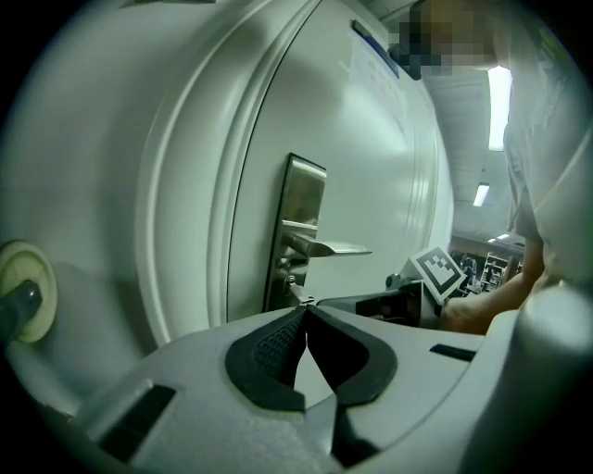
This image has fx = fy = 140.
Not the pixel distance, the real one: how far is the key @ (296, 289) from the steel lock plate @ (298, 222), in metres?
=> 0.11 metres.
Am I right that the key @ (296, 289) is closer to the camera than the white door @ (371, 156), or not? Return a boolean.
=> True
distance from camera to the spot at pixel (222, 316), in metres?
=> 0.19 metres.
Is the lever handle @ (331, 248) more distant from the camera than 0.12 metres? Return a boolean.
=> True
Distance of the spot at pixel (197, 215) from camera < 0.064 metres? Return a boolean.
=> False
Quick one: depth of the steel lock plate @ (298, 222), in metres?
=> 0.21 metres.
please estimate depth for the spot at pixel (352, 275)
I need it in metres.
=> 0.33 metres.
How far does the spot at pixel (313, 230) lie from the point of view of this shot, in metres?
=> 0.23 metres.
